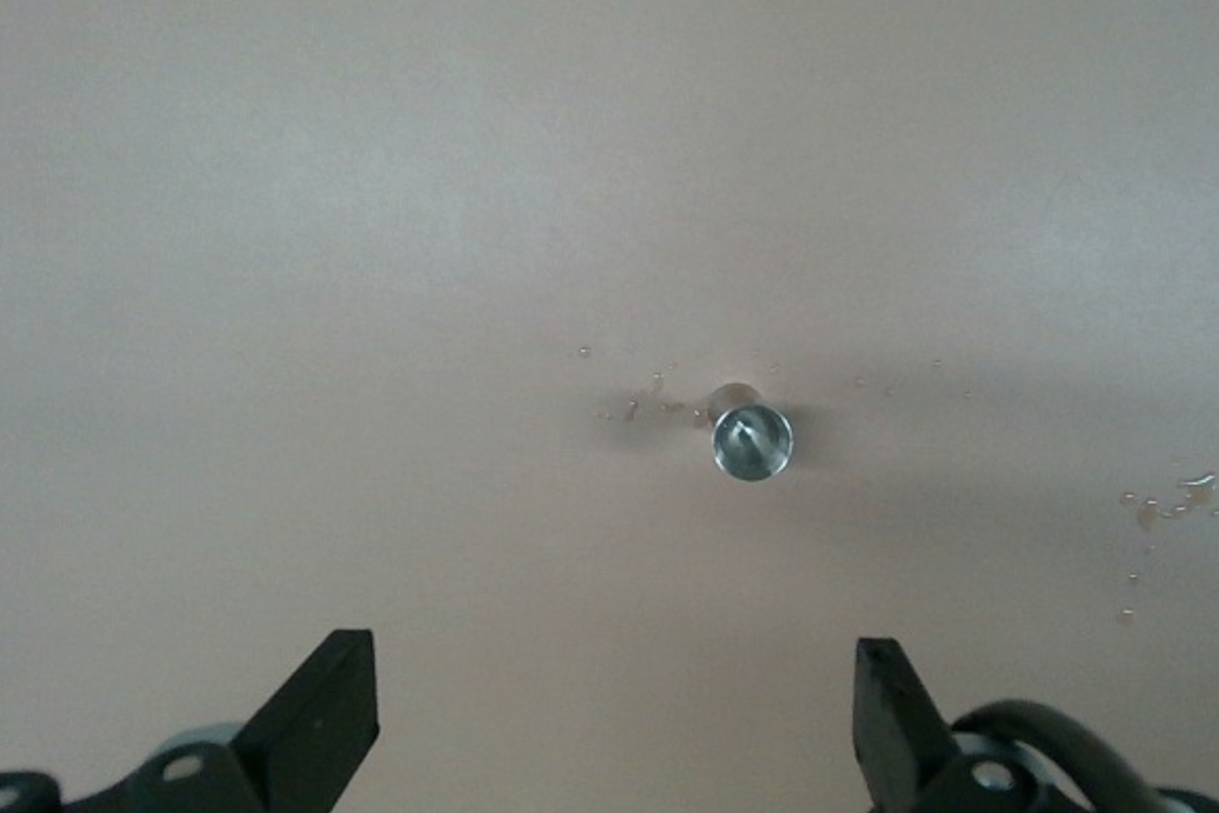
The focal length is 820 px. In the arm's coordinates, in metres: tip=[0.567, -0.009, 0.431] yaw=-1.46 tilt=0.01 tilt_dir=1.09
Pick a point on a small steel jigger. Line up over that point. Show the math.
Small steel jigger: at (754, 441)
Where the gripper would land: (658, 403)
Offset right in the image ~ 0.060 m
Offset up in the image ~ -0.010 m
Image right, in the arm's axes = (cos(yaw), sin(yaw)) = (cos(-1.46), sin(-1.46)) = (0.111, -0.994)
Image up, in the arm's axes = (-sin(yaw), cos(yaw)) = (0.994, 0.111)
Move = offset right * image right + offset up * image up = 0.060 * (0.111, -0.994) + (-0.010) * (0.994, 0.111) = (-0.003, -0.061) m
New position = tip + move = (0.567, -0.009) + (-0.003, -0.061) = (0.564, -0.070) m
Length of the move = sqrt((-0.003)**2 + (-0.061)**2) = 0.061 m
Lined up to begin with (within 0.02 m)? 0.061 >= 0.02, so no
